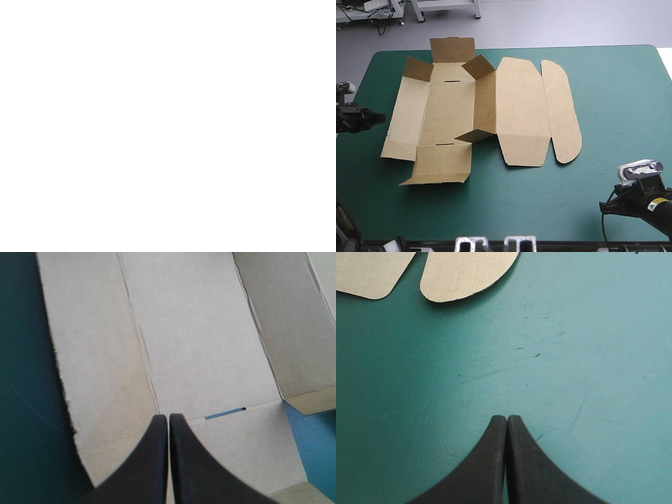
The box at column 199, row 346 and pixel column 88, row 362 sit about one hundred thirty-eight millimetres from each other.
From the lens, the box at column 199, row 346 is about three hundred thirty-one millimetres away.
Relative to pixel column 143, row 483, pixel column 281, row 307 is further back by two hundred eighty-seven millimetres.
The segment joining pixel column 218, row 332 and pixel column 57, row 459 has a length of two hundred thirty-eight millimetres.
Pixel column 88, row 362 lies at roughly two hundred seventy-six millimetres from the camera.
